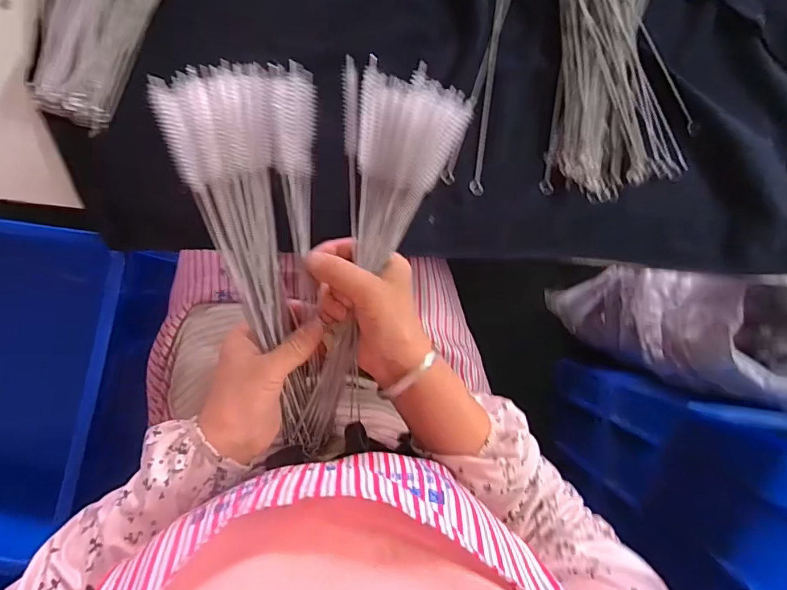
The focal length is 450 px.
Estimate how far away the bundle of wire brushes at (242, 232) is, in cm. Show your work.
Endpoints: (232, 65), (286, 442)
Actual size ~ 29.1 cm
Apparent size = sqrt((286 - 232)**2 + (442 - 65)**2) = 381 px
Depth = focal length * actual size / apparent size = 450 * 29.1 / 381 = 34.4 cm
